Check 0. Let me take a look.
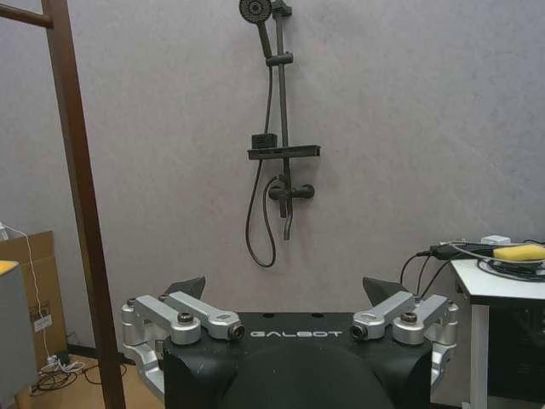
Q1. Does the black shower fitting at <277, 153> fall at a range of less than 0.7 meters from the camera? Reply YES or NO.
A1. NO

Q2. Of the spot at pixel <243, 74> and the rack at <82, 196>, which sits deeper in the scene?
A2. The spot at pixel <243, 74>

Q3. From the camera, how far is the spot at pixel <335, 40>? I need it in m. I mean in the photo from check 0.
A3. 1.28 meters

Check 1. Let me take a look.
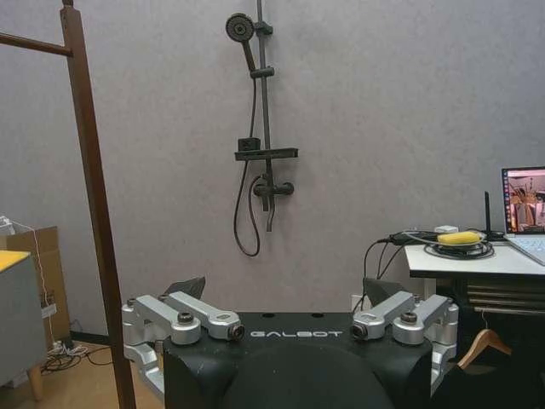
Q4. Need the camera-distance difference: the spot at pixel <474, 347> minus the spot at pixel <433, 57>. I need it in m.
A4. -0.40 meters

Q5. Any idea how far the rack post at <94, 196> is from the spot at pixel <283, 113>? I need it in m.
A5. 0.92 meters

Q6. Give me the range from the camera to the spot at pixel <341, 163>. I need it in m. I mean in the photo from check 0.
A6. 1.34 meters

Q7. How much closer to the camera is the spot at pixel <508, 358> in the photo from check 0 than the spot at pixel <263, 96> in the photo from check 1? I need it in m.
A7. 0.45 meters

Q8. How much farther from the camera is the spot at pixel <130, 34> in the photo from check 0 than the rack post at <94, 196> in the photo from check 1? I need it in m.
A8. 0.65 meters

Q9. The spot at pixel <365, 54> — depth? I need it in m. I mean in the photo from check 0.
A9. 1.25 meters

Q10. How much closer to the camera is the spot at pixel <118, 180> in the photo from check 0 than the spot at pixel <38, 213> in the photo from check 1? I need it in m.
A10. 0.39 meters

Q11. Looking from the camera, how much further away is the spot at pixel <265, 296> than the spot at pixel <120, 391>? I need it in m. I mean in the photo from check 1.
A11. 0.70 meters

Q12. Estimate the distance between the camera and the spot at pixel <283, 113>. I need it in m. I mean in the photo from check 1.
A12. 1.54 meters

